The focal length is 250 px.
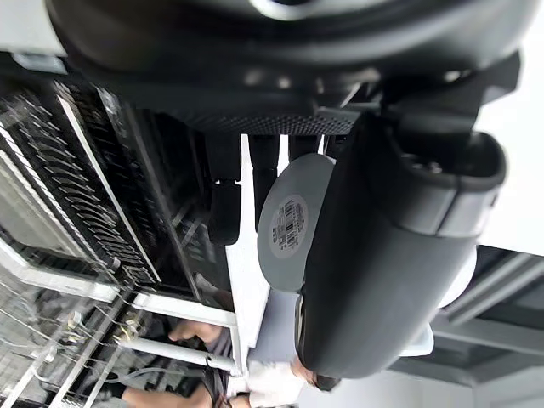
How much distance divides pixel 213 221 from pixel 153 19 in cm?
10.7

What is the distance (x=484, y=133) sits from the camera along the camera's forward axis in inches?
1.83

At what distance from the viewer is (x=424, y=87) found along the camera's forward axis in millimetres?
43

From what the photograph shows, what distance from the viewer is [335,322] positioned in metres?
0.061

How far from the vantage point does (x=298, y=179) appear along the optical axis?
0.109m

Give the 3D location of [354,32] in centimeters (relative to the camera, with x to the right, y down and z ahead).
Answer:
(1.0, -2.6, 3.6)

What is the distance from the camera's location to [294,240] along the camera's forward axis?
0.334 ft

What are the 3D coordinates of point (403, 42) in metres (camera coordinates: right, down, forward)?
(0.018, -0.025, 0.037)

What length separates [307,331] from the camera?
7.1 centimetres

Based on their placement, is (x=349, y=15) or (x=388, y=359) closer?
(x=349, y=15)

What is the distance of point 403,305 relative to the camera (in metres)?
0.053

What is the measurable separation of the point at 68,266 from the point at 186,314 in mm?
332

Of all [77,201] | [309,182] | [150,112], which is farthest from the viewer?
[77,201]

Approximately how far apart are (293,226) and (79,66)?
0.078m

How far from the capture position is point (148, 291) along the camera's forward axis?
68.6 centimetres

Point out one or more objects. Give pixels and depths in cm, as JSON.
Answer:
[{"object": "cup", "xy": [293, 222], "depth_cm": 10.4}]

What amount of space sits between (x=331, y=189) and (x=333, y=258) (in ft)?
0.051

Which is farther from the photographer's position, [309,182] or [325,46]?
[309,182]
